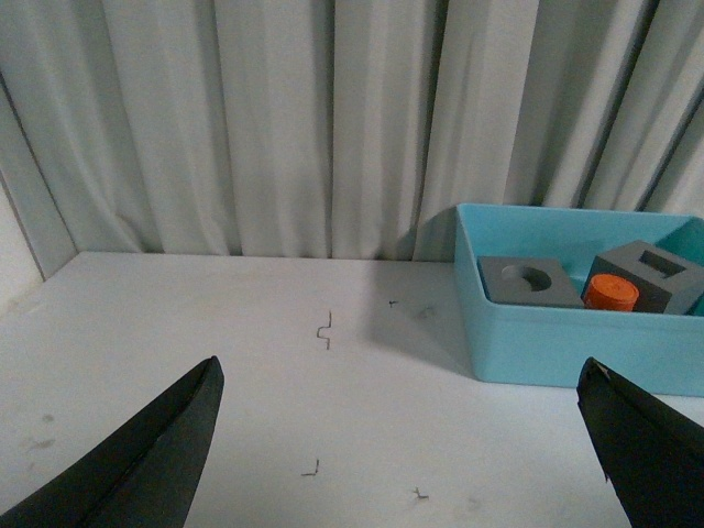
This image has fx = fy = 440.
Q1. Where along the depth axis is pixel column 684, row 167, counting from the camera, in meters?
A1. I'd estimate 0.564 m.

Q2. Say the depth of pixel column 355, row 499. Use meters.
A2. It's roughly 0.347 m from the lens.

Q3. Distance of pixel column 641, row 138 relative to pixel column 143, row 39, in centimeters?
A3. Just about 60.4 cm.

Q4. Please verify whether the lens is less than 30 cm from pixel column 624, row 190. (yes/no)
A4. No.

